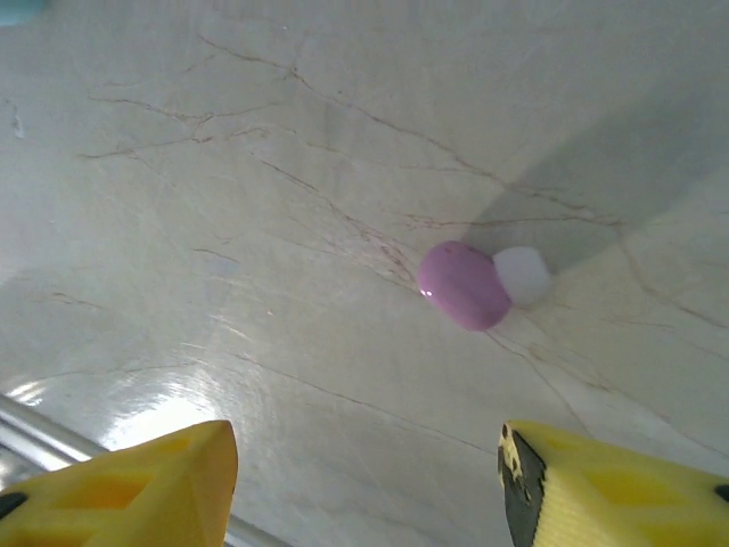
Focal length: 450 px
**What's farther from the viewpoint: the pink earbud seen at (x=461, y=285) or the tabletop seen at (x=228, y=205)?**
tabletop

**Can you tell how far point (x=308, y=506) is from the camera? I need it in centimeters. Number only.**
17.2

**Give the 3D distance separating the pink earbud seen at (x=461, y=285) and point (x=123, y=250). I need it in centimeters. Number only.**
12.4

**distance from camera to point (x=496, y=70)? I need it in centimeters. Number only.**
8.5

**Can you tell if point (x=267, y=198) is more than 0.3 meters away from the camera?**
No

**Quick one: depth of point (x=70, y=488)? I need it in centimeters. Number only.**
6.5

